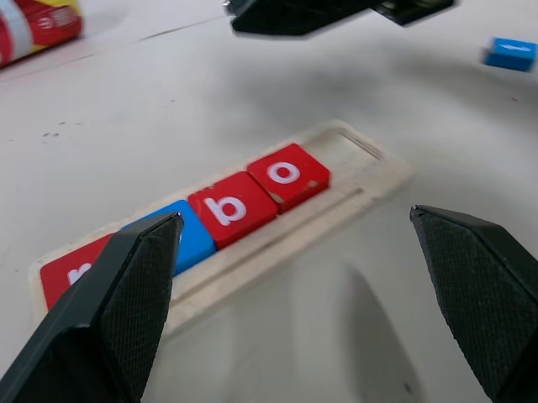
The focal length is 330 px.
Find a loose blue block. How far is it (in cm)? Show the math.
Pixel: (510, 52)
Endpoints: (507, 69), (512, 39)
Span in the image = √((512 - 507)² + (69 - 39)²) = 30 px
Actual span ≈ 2.2 cm
Distance from the camera = focal length · actual span / span in the image = 330 · 2.2 / 30 = 24.2 cm
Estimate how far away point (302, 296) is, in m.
0.125
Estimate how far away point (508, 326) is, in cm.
6.2
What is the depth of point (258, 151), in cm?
18.7
